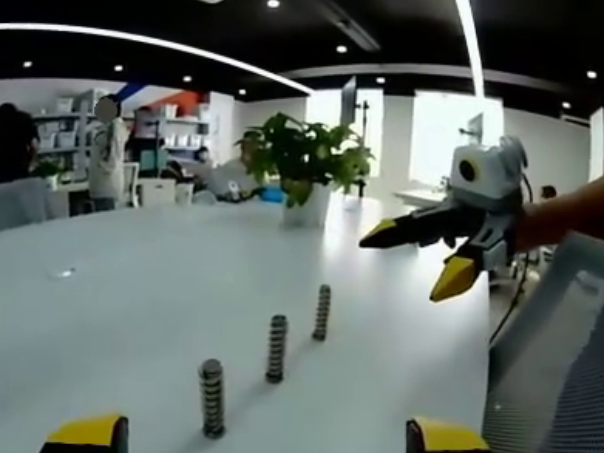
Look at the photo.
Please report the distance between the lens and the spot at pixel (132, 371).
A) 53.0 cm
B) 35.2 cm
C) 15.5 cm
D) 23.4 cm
D
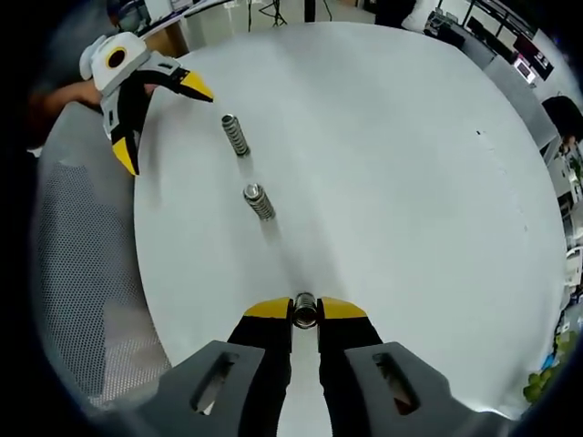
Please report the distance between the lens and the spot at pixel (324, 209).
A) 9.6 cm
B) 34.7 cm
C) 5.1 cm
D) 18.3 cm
D
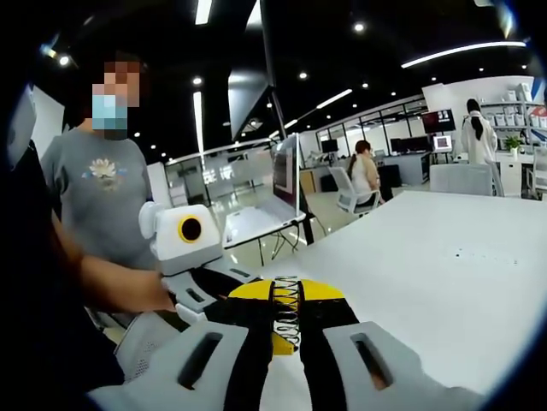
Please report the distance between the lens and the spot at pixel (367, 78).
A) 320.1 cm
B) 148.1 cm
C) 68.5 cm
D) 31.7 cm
A
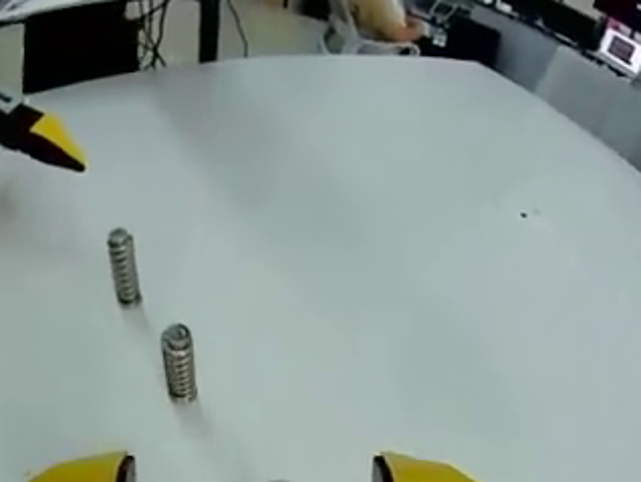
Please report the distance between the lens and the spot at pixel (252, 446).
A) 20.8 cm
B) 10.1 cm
A
